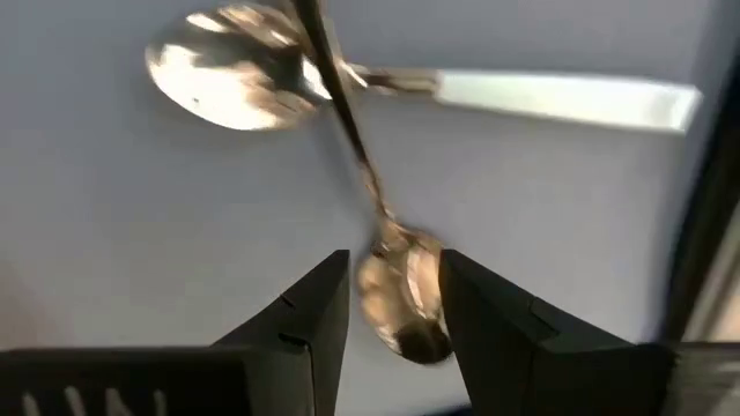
Suppose the picture were reflected as in a mirror. Where would the light-blue-handled spoon at 550,97 sit relative to the gripper, left or right?

Left

To decrease the gap between the dark-handled spoon at 398,303 and the light-blue-handled spoon at 550,97 by moving only the dark-handled spoon at 398,303, do I sweep it left or right in the image?

Right

Treating the picture as a map oriented with south at the top, which is further south: the light-blue-handled spoon at 550,97 or the dark-handled spoon at 398,303?

The light-blue-handled spoon

